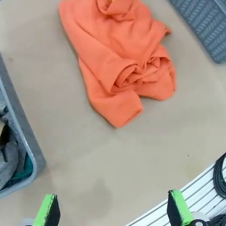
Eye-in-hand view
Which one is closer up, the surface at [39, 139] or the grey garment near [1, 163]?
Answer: Going with the grey garment near [1, 163].
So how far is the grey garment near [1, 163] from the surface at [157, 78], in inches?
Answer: I'd say 12.2 in.
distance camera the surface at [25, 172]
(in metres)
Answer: Estimated at 0.311 m.
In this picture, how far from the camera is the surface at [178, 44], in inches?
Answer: It's about 17.8 in away.
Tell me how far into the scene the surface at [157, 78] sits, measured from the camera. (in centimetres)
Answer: Its depth is about 38.4 cm.
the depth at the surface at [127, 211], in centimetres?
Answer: 35.8 cm or so.
